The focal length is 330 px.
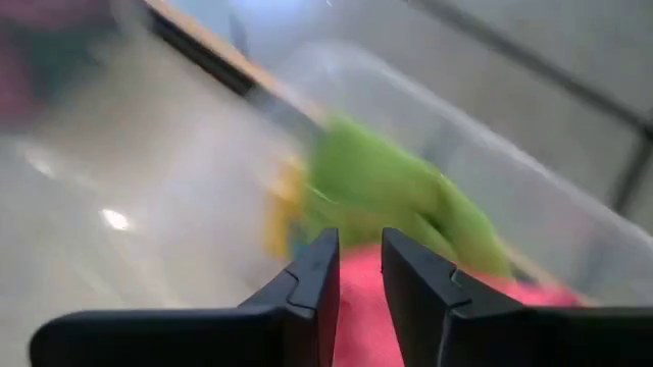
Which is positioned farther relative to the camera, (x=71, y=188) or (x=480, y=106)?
(x=480, y=106)

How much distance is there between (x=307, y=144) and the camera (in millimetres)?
346

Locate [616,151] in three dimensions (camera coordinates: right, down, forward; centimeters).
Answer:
(115.8, -13.8, 134.6)

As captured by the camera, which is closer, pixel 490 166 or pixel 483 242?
pixel 483 242

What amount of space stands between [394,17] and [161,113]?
1409 millimetres

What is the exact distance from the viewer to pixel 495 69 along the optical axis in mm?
1435

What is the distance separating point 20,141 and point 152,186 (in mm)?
143

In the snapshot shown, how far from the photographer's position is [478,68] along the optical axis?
4.695 feet

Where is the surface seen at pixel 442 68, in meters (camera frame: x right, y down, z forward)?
(0.469, -0.498, 1.419)

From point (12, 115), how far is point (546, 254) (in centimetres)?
54.6

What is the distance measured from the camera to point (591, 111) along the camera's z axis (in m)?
1.398

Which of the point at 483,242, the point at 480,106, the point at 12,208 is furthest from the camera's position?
the point at 480,106

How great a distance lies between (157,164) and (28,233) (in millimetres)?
126

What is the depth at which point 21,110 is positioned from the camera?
1.096 feet

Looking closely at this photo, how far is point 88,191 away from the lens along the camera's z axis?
0.317 metres

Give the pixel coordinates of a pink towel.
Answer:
(357,316)

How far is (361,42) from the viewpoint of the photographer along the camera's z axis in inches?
56.58

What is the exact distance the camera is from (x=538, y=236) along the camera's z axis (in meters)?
0.328
